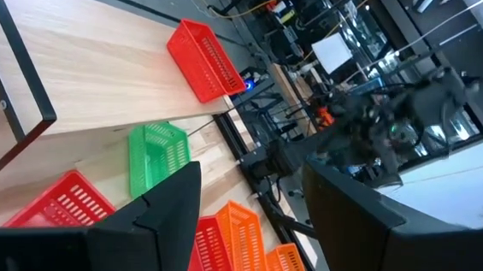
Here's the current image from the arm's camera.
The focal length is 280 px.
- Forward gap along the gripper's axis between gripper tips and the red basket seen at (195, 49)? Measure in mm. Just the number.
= 384
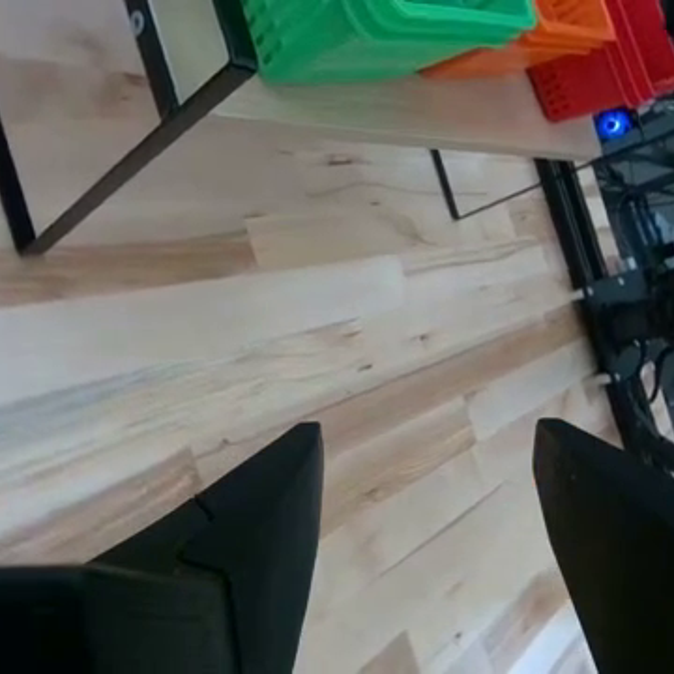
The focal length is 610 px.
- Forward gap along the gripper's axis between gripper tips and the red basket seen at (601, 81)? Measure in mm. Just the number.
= 333
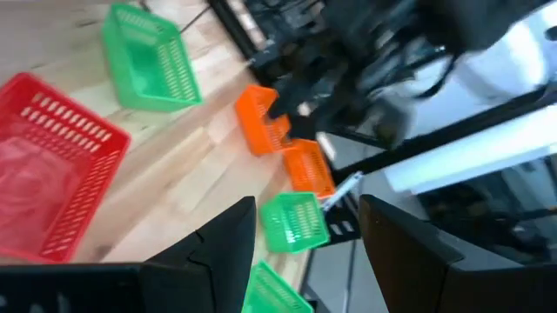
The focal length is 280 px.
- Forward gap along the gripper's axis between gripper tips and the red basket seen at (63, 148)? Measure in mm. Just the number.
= 202
